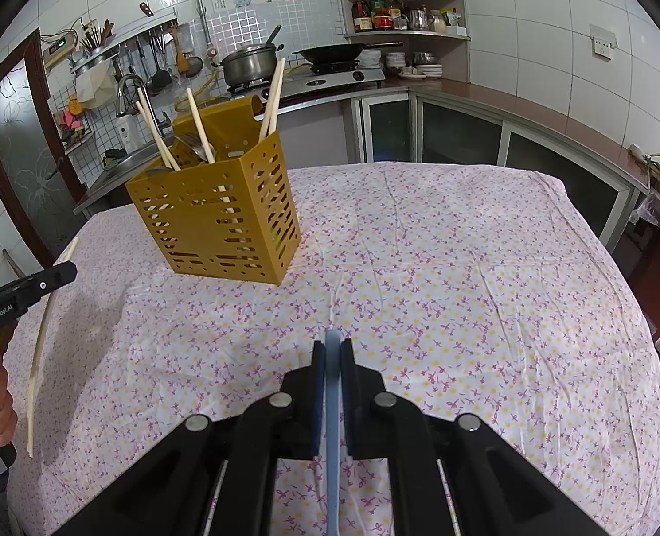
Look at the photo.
Depth ordering question: the surface at (314, 500) in front of the surface at (401, 288) relative to the camera?
yes
Need depth of the surface at (291, 411) from the camera.
The camera is 6.8 centimetres from the surface at (291, 411).
For this image, determine the depth of the surface at (207, 323).
Depth: 23.9 centimetres.
Estimate depth: the surface at (278, 297).
I'd estimate 25.1 centimetres.
Say whether the surface at (143, 212) is located less than 50 centimetres from the camera that shot this.
yes
Tell me the distance between the surface at (207, 323) and the surface at (195, 148).
Looks like 17.7 centimetres.
